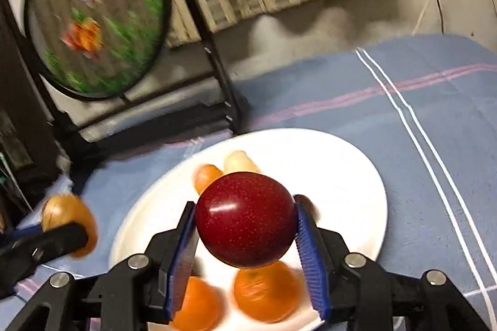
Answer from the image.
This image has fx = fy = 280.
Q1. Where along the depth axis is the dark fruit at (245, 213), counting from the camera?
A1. The camera is 0.102 m from the dark fruit at (245, 213).

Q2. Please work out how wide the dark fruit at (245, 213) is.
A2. Approximately 0.041 m.

